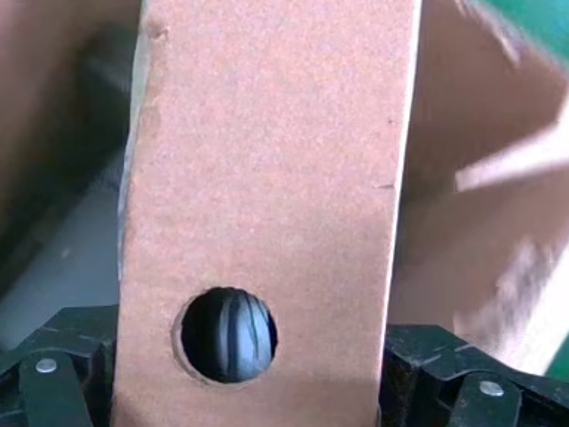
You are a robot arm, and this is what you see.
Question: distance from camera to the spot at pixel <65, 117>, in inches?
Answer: Close to 18.6 in.

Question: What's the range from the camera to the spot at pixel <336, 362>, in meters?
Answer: Looks like 0.121 m.

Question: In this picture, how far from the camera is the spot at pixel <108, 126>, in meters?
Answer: Somewhere near 0.487 m.

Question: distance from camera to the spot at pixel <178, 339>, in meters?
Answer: Approximately 0.118 m.

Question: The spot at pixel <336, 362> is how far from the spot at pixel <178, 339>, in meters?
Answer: Roughly 0.030 m in a straight line.

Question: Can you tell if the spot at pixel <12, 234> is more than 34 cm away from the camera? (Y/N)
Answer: Y.

